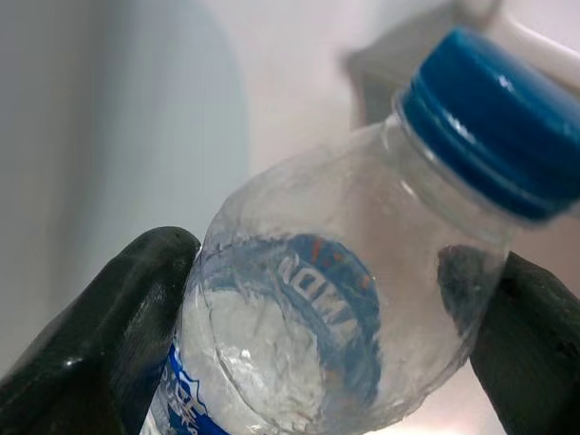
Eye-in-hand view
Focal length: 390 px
Q: Compare the depth of the spot at pixel x=119, y=410 and the spot at pixel x=319, y=53. Which is farther? Use a full sentence.
A: Measured from the camera, the farther of the spot at pixel x=119, y=410 and the spot at pixel x=319, y=53 is the spot at pixel x=319, y=53.
Q: Compare the depth of the spot at pixel x=238, y=94 and the spot at pixel x=119, y=352. Which is farther? Use a full sentence.
A: Measured from the camera, the farther of the spot at pixel x=238, y=94 and the spot at pixel x=119, y=352 is the spot at pixel x=238, y=94.
Q: Compare the depth of the spot at pixel x=196, y=47 and the spot at pixel x=194, y=315. Which is farther? Use a full sentence.
A: Measured from the camera, the farther of the spot at pixel x=196, y=47 and the spot at pixel x=194, y=315 is the spot at pixel x=196, y=47.
Q: depth of the spot at pixel x=209, y=241
Use m. Use a full sentence.
A: The spot at pixel x=209, y=241 appears at a camera distance of 0.080 meters.
Q: The spot at pixel x=196, y=47 is how far from the spot at pixel x=319, y=53 in m? Use a full sentence.
A: The distance from the spot at pixel x=319, y=53 to the spot at pixel x=196, y=47 is 0.049 meters.
